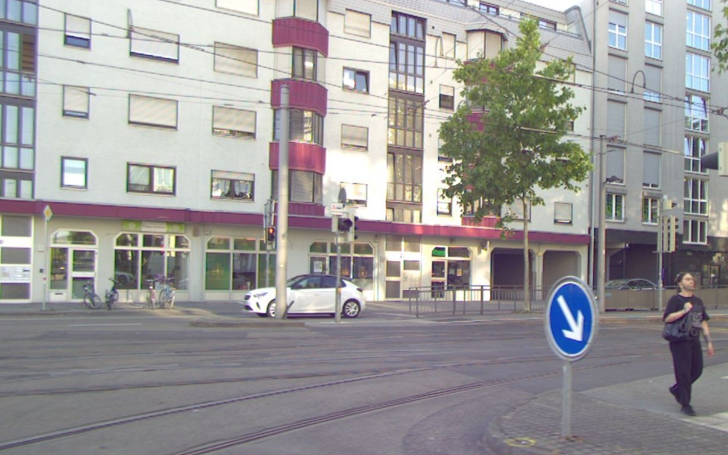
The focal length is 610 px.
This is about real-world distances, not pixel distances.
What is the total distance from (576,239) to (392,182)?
1292cm

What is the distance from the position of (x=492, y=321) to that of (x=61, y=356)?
10925 mm

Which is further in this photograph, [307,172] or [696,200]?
[696,200]

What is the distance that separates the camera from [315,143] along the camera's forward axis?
1167 inches

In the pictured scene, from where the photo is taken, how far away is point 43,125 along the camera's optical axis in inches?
1008

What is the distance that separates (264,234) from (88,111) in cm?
879

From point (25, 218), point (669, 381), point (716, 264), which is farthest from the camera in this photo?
point (716, 264)

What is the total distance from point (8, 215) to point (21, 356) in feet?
58.6

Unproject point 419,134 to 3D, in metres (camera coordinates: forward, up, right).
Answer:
(32.48, 4.75, 2.99)

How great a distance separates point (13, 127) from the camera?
27.7 metres

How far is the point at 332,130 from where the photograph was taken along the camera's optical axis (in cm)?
3049

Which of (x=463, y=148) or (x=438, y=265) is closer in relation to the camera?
(x=463, y=148)

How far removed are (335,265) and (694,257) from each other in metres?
25.8

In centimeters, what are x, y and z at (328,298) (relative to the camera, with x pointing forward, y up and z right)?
(2030, -228, -115)

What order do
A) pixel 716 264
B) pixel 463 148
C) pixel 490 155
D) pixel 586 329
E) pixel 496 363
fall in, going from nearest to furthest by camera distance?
pixel 586 329, pixel 496 363, pixel 490 155, pixel 463 148, pixel 716 264

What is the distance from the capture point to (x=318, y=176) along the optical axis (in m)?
30.0

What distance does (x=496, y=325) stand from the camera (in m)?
15.9

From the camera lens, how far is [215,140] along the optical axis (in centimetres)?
2820

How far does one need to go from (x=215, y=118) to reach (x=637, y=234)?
27.2 metres

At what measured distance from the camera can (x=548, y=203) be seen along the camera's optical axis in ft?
118

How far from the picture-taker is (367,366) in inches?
355

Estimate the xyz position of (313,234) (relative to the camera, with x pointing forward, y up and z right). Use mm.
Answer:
(29926, -332, -2402)

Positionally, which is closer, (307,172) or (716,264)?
(307,172)
